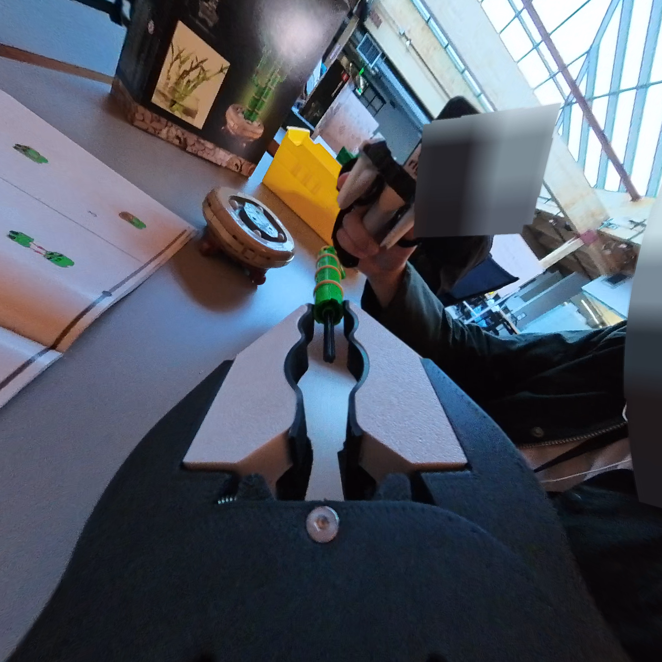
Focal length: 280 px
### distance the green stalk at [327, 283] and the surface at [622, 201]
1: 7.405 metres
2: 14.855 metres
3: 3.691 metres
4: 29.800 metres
1

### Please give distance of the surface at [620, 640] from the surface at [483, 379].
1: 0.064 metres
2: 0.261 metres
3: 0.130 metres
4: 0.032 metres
2

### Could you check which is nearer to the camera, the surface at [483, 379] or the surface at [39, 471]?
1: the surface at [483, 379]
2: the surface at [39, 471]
2

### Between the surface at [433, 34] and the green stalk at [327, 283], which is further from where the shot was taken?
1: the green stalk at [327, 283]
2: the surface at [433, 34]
2

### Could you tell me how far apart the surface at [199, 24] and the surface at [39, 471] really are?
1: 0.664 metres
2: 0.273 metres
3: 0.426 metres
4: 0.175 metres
3

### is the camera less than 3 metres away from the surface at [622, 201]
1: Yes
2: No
2

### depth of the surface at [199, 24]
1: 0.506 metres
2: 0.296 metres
2

